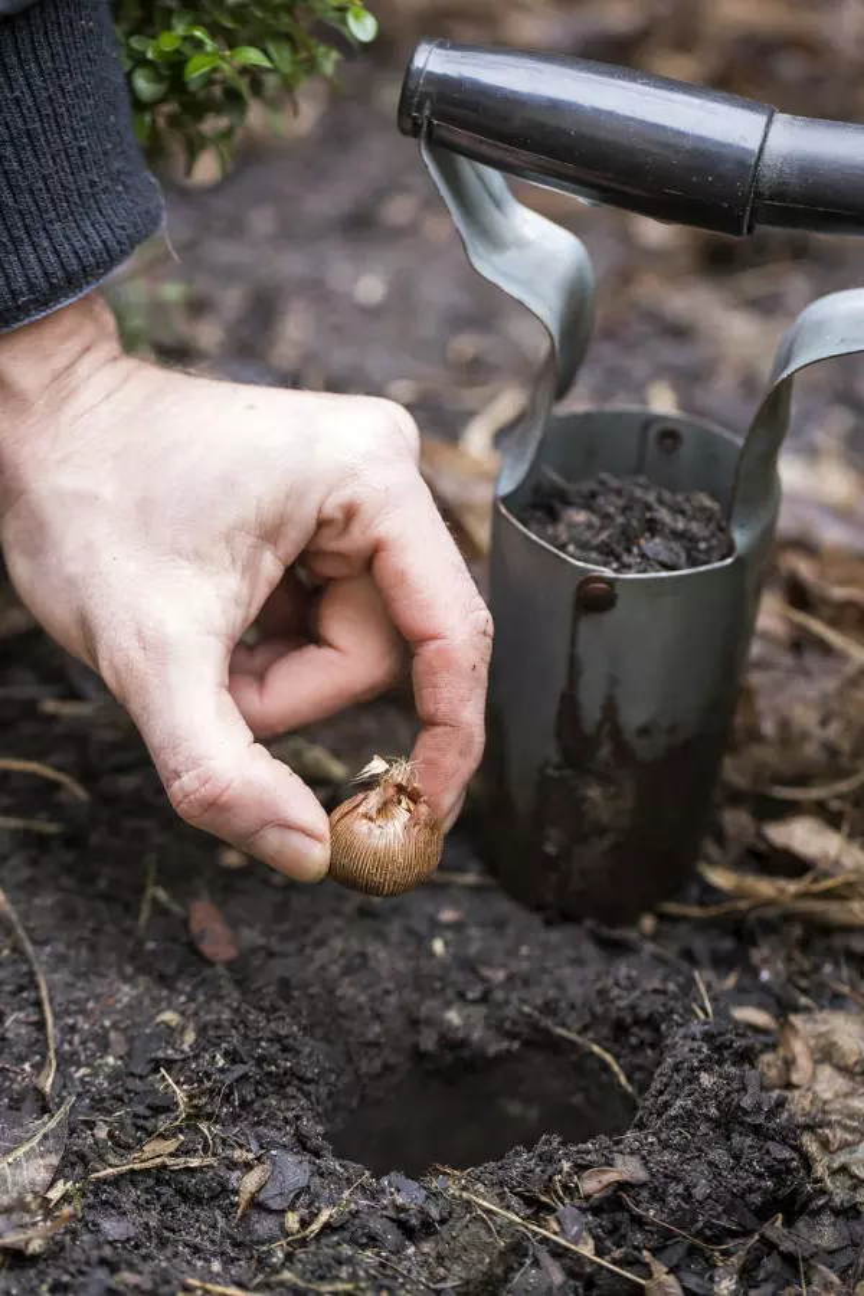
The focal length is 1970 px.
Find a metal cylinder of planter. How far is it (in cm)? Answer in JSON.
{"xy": [609, 681], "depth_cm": 49.6}
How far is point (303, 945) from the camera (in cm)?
52.0
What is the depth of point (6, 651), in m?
0.62
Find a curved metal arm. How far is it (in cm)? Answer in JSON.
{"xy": [524, 280], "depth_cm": 49.5}
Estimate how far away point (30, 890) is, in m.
0.52
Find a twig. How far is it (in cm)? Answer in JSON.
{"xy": [547, 1236], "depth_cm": 42.8}
